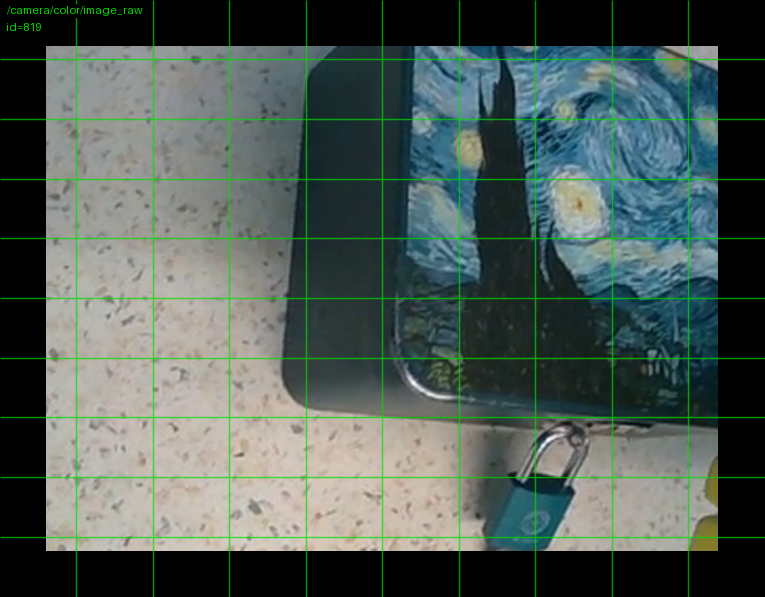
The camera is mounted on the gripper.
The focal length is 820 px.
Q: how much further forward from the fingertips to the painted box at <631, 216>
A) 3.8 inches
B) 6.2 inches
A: B
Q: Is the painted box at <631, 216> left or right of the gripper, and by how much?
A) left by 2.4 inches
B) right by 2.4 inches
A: B
